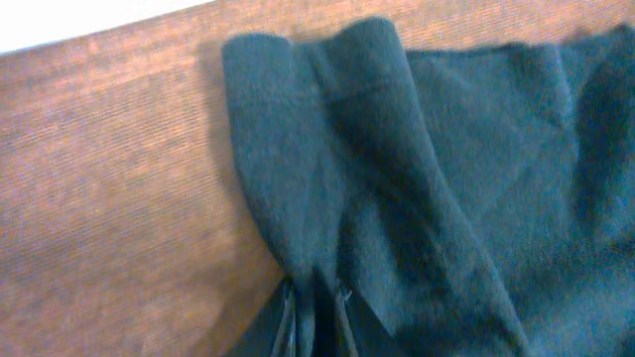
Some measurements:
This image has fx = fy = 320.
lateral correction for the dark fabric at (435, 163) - Right.
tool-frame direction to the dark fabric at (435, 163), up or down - Up.
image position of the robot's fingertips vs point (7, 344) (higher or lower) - Higher.
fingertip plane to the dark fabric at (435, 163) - 0.036 m.
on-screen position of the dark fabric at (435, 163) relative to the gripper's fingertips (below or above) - Above.
